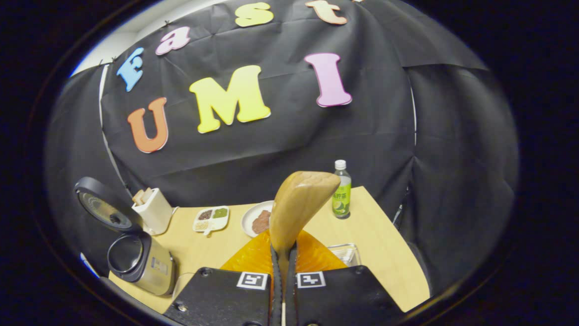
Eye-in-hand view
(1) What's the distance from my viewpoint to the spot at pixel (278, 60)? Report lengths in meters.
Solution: Roughly 0.602m.
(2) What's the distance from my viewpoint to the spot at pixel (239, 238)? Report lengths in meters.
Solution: Roughly 0.475m.
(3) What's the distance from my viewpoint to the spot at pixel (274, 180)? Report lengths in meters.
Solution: Roughly 0.785m.
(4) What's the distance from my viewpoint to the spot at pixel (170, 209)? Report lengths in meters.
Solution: Roughly 0.606m.
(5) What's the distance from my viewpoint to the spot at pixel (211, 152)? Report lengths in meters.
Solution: Roughly 0.714m.
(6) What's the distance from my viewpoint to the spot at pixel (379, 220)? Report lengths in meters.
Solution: Roughly 0.440m.
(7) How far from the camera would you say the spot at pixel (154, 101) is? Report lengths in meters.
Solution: I'd say 0.530m.
